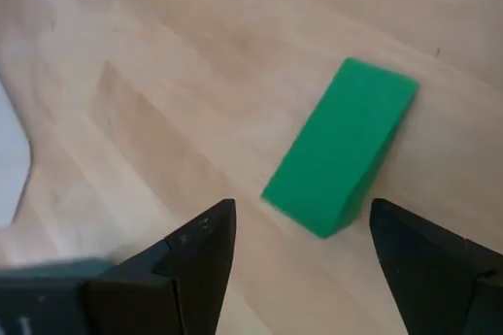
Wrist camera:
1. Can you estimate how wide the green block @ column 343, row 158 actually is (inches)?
1.2
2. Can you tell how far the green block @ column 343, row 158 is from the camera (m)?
0.111
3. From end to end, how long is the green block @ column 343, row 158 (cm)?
6.4
